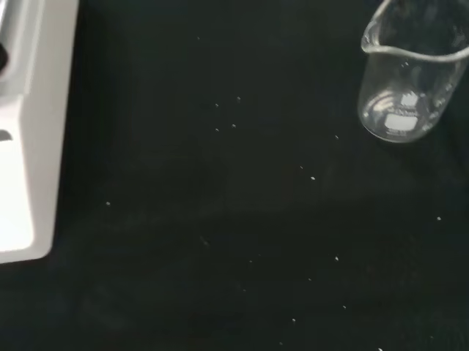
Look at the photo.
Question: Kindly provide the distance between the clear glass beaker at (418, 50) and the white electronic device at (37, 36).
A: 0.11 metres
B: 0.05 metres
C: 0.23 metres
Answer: C

